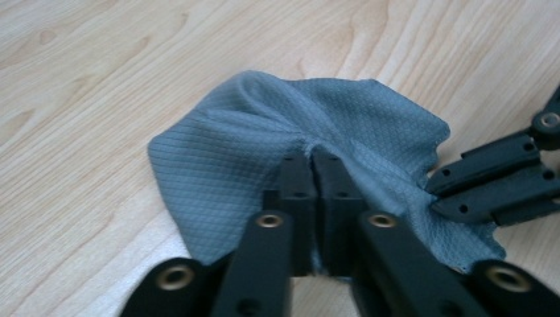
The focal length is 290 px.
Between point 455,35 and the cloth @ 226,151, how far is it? 17.2 centimeters
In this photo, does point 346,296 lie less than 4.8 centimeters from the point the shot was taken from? No
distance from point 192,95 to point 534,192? 16.4 centimeters
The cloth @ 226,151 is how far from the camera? 11.1 centimeters
